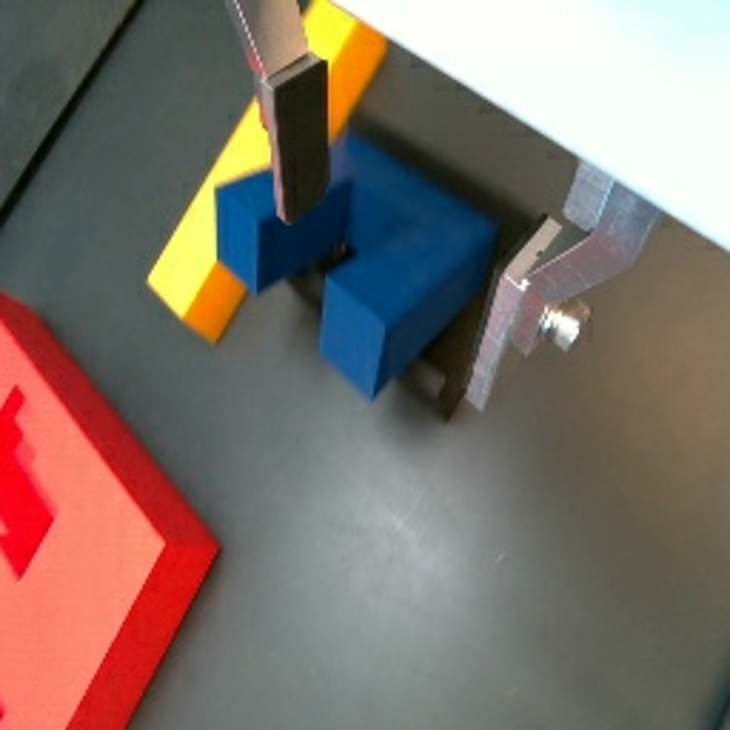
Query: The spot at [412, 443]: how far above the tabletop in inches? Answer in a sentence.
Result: Measured up from the tabletop, the spot at [412, 443] is at 0.0 inches.
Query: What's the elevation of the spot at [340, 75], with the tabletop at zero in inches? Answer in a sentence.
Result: Relative to the tabletop, the height of the spot at [340, 75] is 1.0 inches.
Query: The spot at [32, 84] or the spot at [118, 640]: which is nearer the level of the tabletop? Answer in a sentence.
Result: The one that's lower is the spot at [32, 84].
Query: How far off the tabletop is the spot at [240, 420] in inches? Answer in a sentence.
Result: Relative to the tabletop, the height of the spot at [240, 420] is 0.0 inches.
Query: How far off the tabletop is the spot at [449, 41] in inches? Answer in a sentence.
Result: The spot at [449, 41] is 7.2 inches above the tabletop.
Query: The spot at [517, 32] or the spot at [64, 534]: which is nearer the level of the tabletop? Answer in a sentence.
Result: Of the spot at [517, 32] and the spot at [64, 534], the spot at [64, 534] is lower.
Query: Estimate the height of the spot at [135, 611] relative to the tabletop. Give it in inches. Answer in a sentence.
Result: The spot at [135, 611] is 1.9 inches above the tabletop.
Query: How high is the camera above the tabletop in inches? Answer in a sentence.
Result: The lens's height over the tabletop is 9.6 inches.
